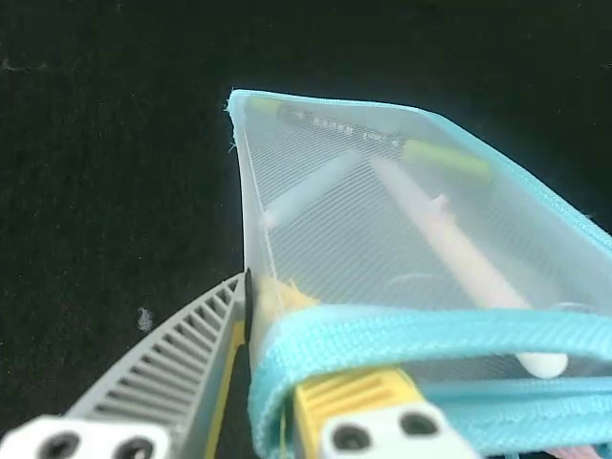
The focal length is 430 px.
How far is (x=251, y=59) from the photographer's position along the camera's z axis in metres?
0.30

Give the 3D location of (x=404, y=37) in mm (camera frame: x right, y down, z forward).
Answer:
(78, -133, 312)

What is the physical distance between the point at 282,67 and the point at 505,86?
15.6 centimetres

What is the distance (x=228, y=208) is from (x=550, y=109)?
0.23 metres

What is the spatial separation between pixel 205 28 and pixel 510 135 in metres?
0.22

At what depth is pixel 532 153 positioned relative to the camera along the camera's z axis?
0.29m

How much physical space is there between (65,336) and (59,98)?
0.15 m

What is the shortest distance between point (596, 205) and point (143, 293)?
11.24 inches

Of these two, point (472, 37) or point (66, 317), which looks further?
point (472, 37)

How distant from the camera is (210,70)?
0.960 feet

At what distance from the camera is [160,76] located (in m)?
0.29

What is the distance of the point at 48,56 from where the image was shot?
0.943 feet

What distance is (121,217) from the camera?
10.10 inches

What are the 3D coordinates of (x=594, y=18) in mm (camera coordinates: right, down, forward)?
(228, -157, 330)

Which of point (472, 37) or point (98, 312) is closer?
point (98, 312)

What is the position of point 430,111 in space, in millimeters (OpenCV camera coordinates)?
(92, -76, 295)

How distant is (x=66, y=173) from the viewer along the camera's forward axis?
0.26 meters

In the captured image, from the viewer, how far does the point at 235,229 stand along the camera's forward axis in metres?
0.26

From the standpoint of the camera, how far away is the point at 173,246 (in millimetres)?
253

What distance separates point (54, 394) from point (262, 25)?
0.860ft
